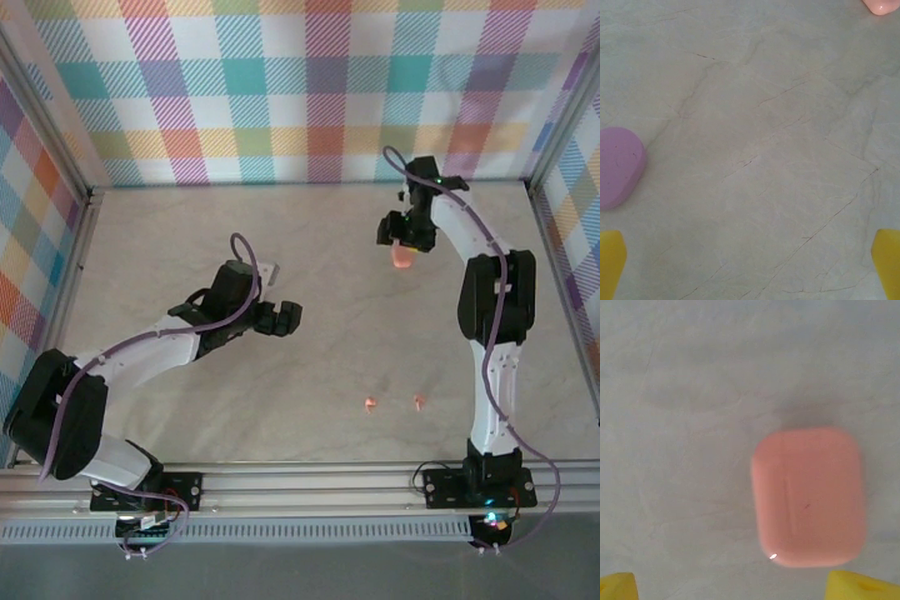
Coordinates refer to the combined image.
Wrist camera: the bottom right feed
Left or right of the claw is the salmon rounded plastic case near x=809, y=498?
right

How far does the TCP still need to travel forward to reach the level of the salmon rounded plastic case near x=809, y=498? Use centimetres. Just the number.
4.3

